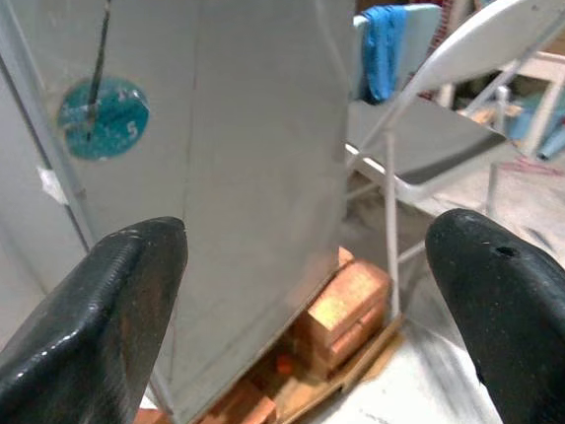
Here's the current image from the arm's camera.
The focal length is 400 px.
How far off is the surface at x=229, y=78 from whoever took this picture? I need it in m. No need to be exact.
0.43 meters

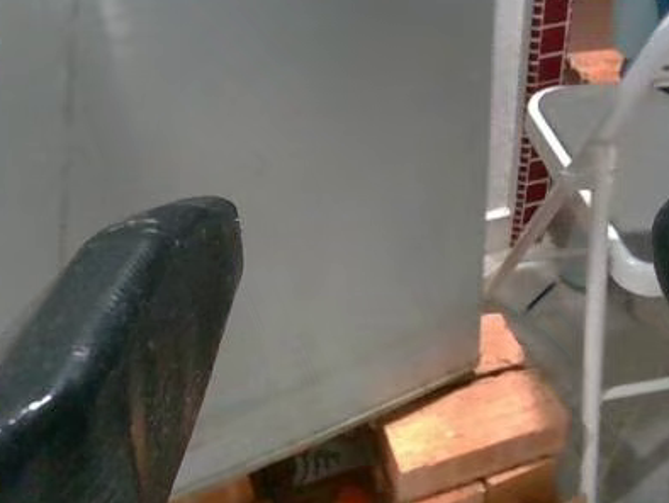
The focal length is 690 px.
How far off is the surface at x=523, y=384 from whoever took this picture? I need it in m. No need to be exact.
0.85 meters

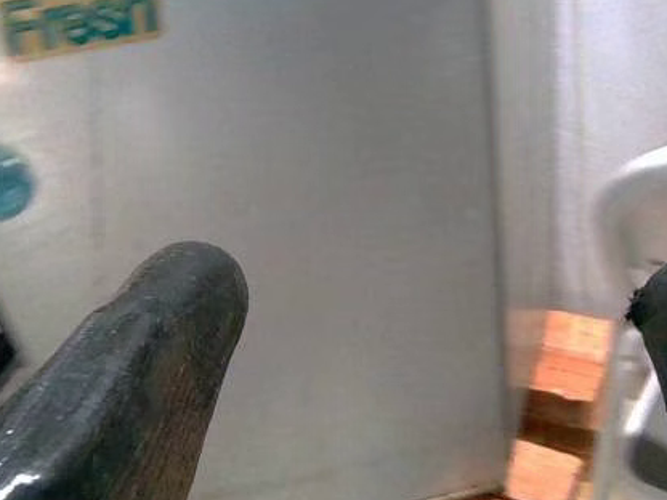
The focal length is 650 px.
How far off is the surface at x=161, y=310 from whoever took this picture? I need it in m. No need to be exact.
0.08 meters

